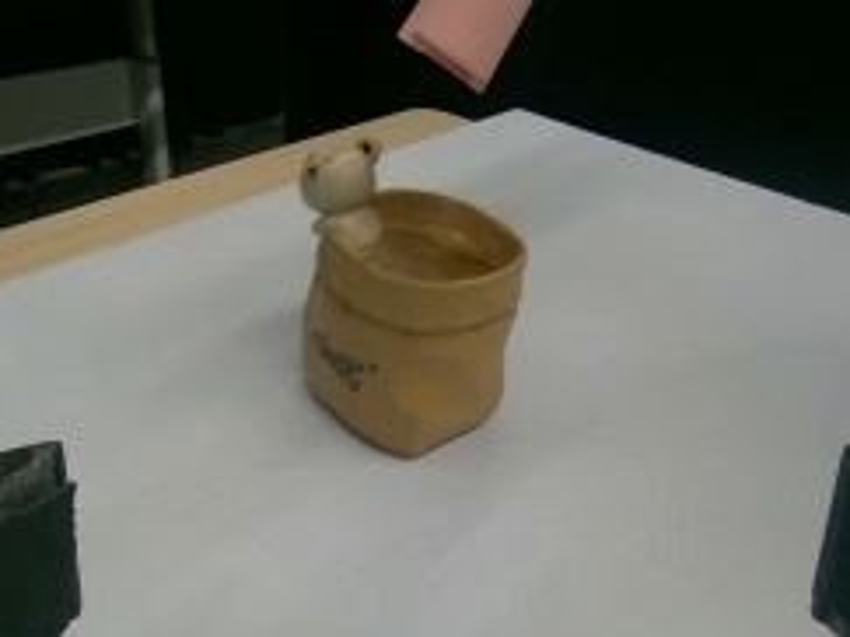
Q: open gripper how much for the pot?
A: Around 7.7 cm, I'd say.
